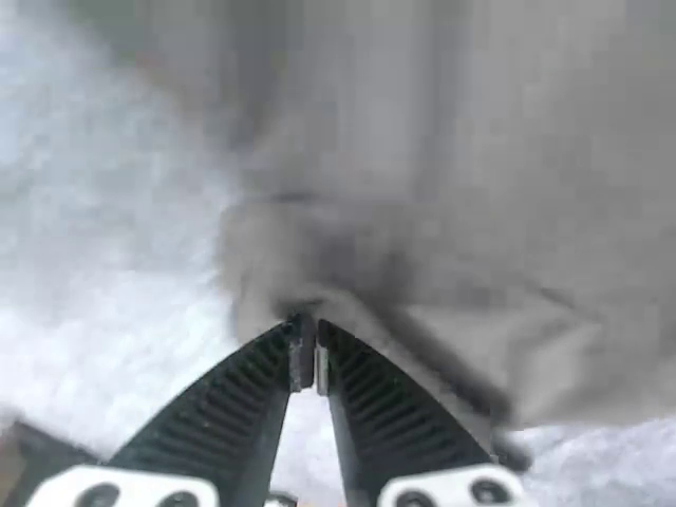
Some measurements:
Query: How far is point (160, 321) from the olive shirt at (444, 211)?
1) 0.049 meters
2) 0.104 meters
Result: 2) 0.104 meters
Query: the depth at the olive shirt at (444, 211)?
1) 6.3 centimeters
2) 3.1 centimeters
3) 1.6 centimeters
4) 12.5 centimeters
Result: 4) 12.5 centimeters
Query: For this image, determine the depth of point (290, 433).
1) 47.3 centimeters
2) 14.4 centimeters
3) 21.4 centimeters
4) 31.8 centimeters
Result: 3) 21.4 centimeters
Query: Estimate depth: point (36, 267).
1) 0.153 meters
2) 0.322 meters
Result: 1) 0.153 meters
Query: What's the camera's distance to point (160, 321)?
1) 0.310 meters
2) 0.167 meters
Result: 2) 0.167 meters
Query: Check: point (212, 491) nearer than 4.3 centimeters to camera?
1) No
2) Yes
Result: 1) No
